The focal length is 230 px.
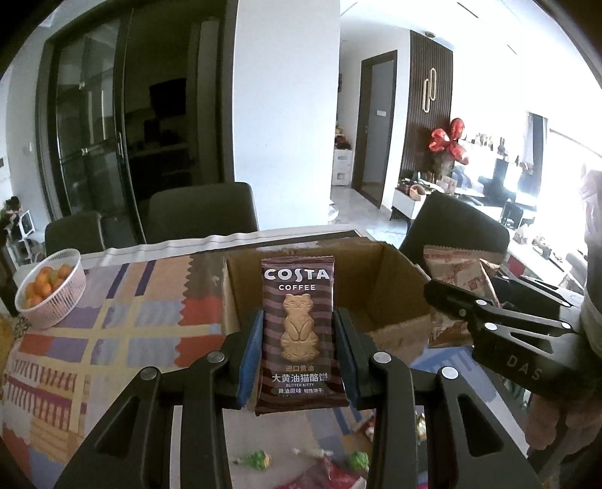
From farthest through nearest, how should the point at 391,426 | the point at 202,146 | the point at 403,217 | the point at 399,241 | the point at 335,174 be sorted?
the point at 335,174
the point at 403,217
the point at 399,241
the point at 202,146
the point at 391,426

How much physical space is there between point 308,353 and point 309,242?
51.8 centimetres

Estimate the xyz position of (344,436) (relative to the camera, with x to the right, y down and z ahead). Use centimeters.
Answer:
(5.8, 22.6, 22.1)

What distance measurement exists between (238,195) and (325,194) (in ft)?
2.83

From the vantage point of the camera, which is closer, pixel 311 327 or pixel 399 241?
pixel 311 327

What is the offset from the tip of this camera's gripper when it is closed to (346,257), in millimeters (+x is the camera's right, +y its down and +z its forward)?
(68, -32, 188)

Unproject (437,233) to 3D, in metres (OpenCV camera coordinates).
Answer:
(0.492, -0.077, 0.709)

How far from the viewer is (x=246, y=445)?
0.21 metres

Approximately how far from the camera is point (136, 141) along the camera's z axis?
1.34m

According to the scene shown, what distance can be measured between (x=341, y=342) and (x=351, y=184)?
3784 millimetres

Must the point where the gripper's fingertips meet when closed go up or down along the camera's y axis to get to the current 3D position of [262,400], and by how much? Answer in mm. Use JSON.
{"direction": "down", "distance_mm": 34}

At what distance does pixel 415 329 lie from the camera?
0.661ft

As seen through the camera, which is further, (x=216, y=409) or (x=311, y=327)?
(x=311, y=327)

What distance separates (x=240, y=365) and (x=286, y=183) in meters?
1.37

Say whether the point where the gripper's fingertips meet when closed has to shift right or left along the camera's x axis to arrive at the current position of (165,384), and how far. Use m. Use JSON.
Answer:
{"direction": "left", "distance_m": 0.047}

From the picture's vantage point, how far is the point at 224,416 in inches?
9.30

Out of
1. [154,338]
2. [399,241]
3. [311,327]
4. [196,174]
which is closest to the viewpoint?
[311,327]

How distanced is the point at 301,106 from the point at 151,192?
1.34 m

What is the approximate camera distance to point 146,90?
3.632 feet

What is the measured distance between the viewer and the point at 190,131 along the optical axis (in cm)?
125.6

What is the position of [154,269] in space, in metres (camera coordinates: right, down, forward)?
(-0.349, 0.034, 0.486)

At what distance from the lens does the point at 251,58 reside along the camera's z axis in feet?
2.91

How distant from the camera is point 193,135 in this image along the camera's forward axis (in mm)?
1275

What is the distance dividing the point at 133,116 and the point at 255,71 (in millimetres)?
1085

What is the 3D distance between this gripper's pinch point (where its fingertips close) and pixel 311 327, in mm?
22

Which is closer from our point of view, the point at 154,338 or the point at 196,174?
the point at 154,338

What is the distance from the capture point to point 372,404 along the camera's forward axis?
0.06 metres
